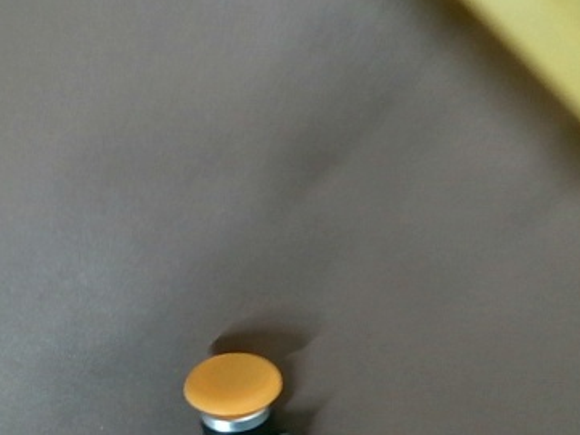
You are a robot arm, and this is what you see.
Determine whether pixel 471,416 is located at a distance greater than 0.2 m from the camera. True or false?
True
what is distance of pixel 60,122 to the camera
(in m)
Roughly 0.240 m from the viewpoint.
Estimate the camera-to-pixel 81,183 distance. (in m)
Roughly 0.247 m from the viewpoint.
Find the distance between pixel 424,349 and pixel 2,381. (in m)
Approximately 0.190 m.
